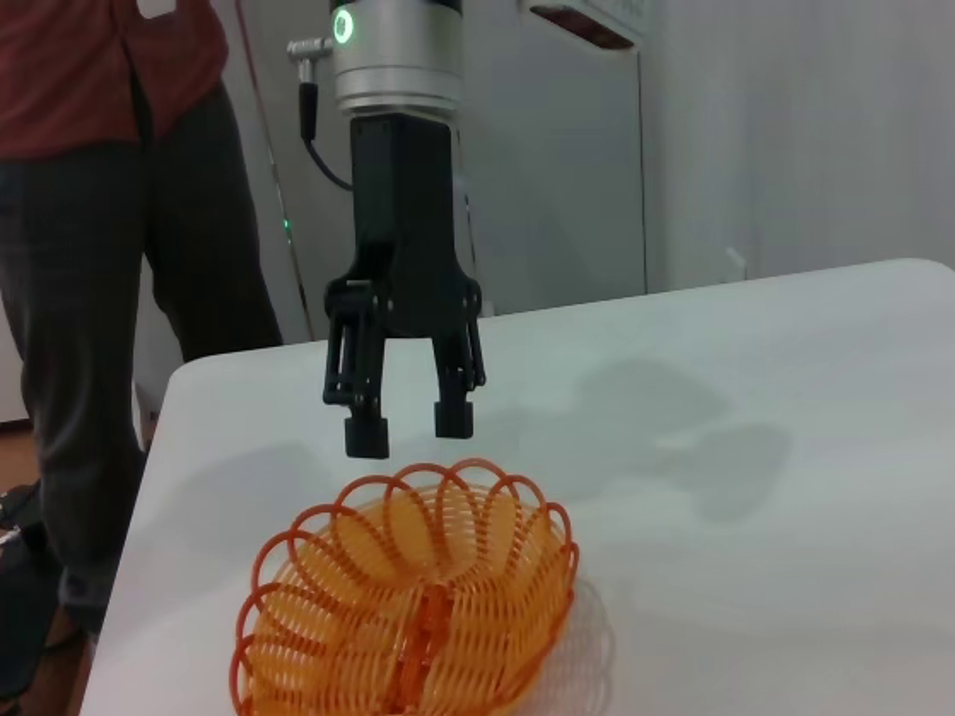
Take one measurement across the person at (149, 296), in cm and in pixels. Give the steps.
Actual size ≈ 32.0 cm
Opposite edges: (9, 323), (262, 276)
Size in the image = √((262 − 9)² + (323 − 276)²) = 257 px
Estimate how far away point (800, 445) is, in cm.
62.1
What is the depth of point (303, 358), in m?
0.753
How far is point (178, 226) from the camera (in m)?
1.265
